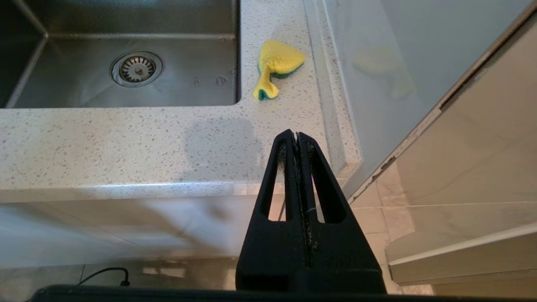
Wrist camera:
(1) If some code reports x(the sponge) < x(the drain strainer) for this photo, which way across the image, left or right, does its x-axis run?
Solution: Left.
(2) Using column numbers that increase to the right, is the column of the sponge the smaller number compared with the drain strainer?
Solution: No.
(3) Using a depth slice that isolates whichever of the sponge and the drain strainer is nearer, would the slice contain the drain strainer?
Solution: No.
